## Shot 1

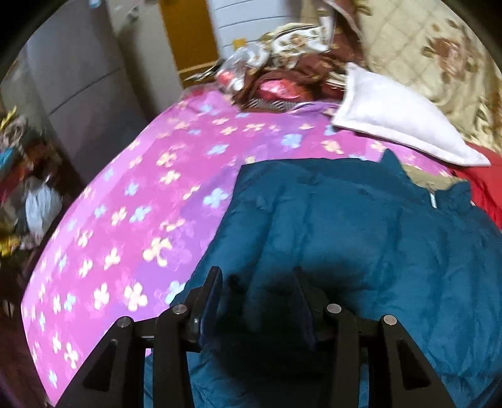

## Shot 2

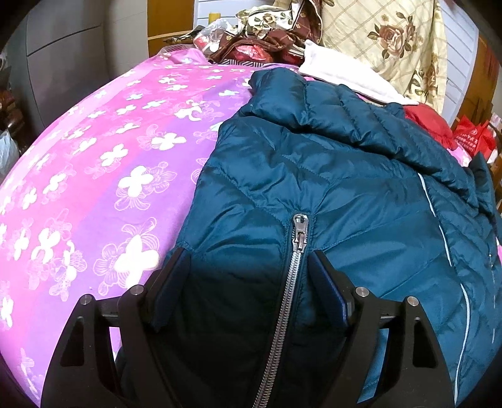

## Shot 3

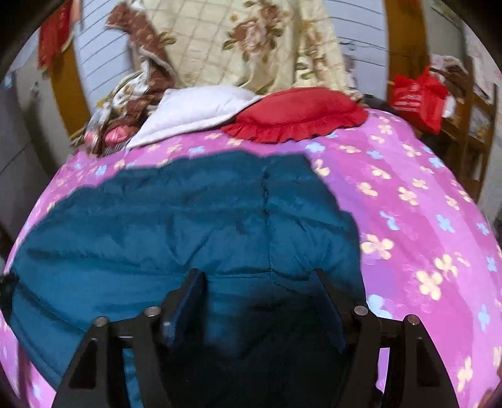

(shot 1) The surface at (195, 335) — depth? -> 6.2 centimetres
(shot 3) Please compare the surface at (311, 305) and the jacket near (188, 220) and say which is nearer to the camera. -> the surface at (311, 305)
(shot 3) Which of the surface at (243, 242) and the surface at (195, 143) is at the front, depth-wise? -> the surface at (243, 242)
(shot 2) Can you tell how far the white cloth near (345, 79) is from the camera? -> 45.4 centimetres
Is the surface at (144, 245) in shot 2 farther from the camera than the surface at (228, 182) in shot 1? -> no
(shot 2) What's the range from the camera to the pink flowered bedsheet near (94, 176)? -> 17.1 centimetres
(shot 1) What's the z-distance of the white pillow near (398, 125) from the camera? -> 28.9 centimetres
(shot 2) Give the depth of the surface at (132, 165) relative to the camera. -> 18.4 centimetres
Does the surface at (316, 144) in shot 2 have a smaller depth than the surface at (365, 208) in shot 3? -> yes
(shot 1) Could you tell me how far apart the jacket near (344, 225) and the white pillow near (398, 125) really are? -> 35.0 centimetres
